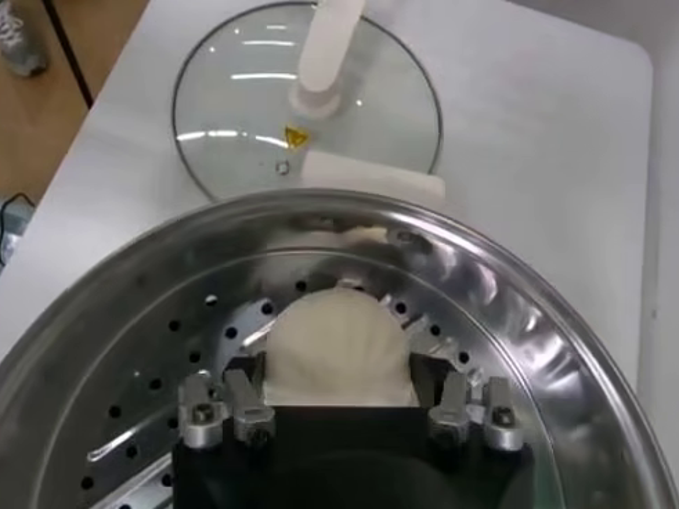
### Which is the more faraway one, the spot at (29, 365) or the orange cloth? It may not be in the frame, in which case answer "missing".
missing

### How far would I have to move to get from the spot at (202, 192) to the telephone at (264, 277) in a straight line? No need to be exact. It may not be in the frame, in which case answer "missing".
missing

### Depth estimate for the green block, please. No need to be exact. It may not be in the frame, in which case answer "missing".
missing

### What distance separates the spot at (91, 306) from the camera? No need to be exact.
Roughly 0.19 m from the viewpoint.

